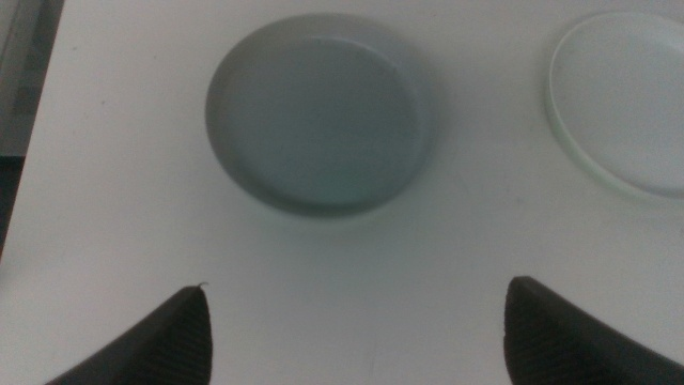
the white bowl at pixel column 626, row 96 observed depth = 42.5 centimetres.
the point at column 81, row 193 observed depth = 35.8 centimetres.
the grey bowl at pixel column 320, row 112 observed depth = 39.5 centimetres.
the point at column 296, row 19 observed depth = 40.8 centimetres.
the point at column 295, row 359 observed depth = 32.6 centimetres.
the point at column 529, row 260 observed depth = 36.4 centimetres.
